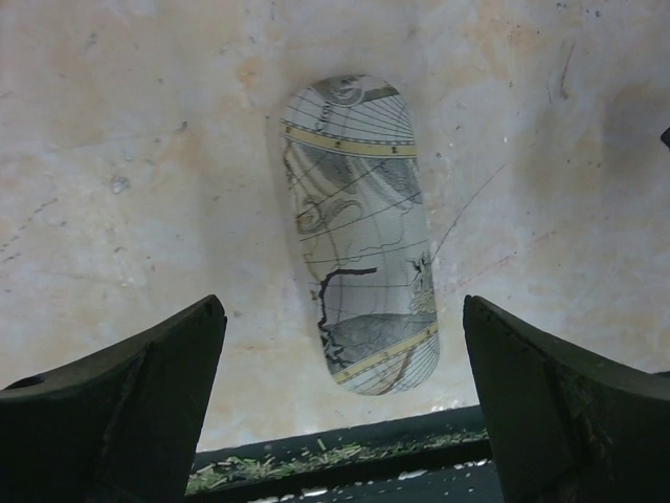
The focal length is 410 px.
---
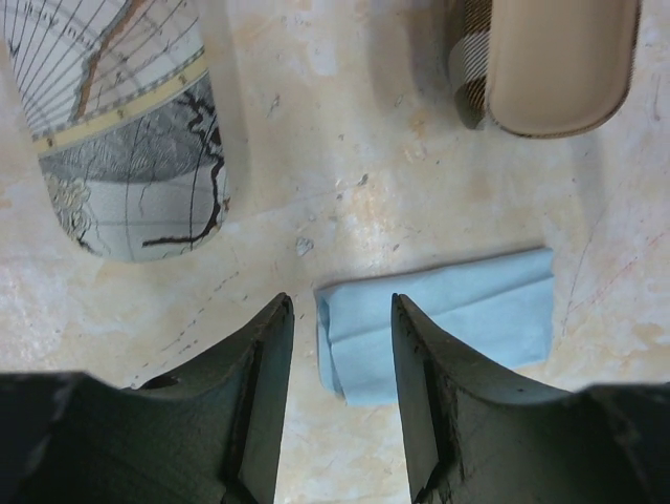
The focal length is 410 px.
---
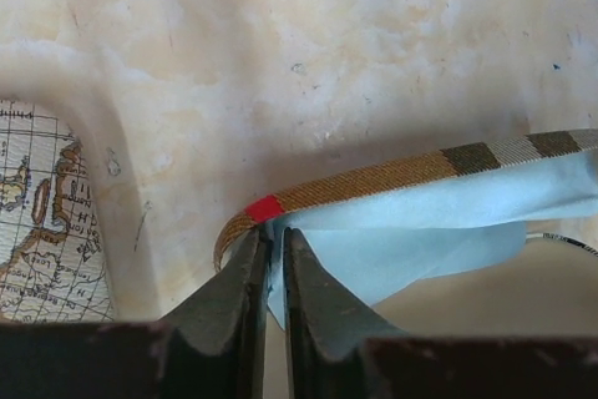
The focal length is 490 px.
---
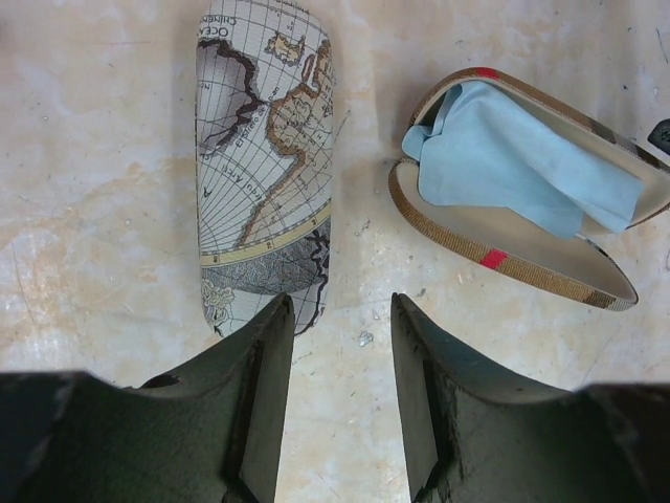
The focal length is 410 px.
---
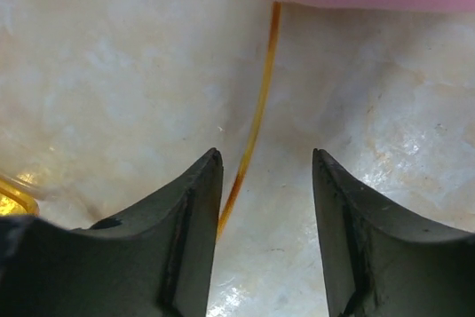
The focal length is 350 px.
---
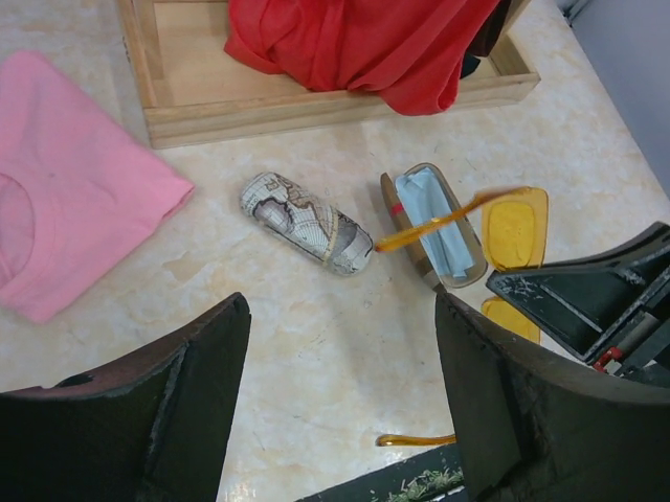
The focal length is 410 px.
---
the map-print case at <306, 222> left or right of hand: left
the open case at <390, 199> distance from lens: 464mm
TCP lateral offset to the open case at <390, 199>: right by 53mm
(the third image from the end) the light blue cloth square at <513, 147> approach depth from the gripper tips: 102mm
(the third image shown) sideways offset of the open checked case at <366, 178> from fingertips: right by 28mm
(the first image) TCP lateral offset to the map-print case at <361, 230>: right by 8mm
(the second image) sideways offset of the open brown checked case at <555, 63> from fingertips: right by 99mm
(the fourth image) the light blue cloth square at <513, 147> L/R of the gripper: right
